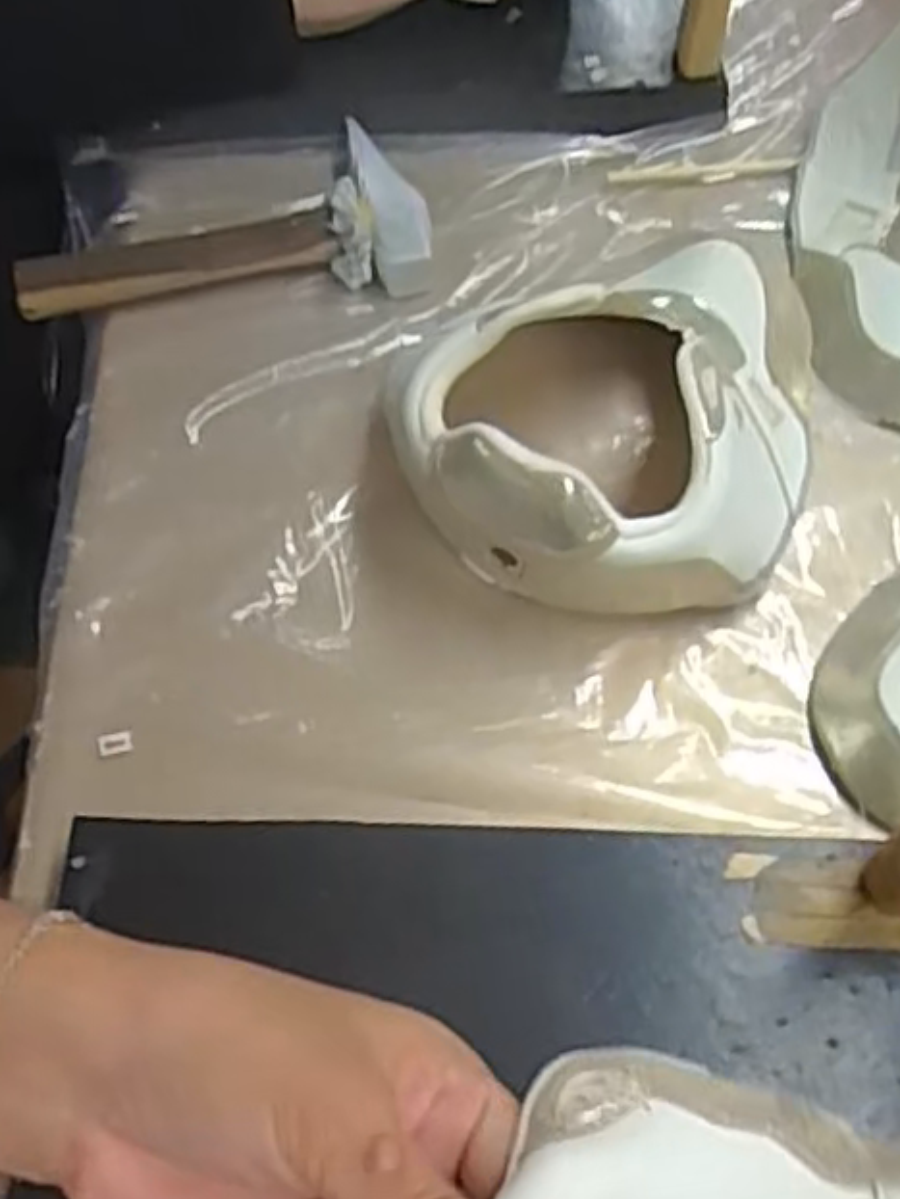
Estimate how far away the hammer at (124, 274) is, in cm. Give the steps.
Opposite edges: (15, 269), (430, 237)
Physical size across the line of sight ≈ 19.0 cm
Size in the image = √((430 - 15)² + (269 - 237)²) = 416 px
Focal length ≈ 1240 px
Depth = focal length × physical size / size in the image = 1240 × 19.0 / 416 = 56.6 cm
